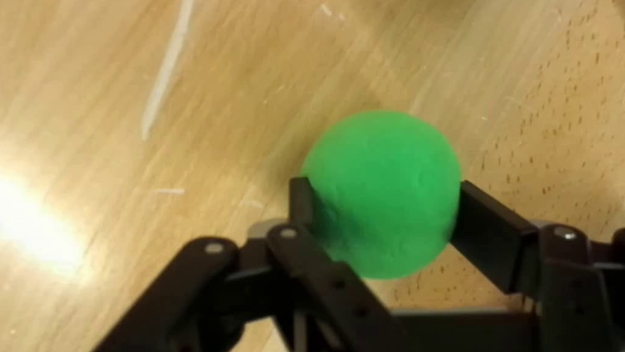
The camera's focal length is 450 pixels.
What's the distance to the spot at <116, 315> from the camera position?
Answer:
177 mm
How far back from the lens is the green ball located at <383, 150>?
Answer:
150 mm
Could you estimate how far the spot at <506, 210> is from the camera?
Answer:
137 mm
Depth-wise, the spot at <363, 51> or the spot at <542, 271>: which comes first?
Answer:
the spot at <542, 271>
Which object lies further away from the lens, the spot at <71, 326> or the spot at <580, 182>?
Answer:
the spot at <580, 182>
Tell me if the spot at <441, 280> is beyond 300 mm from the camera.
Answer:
no
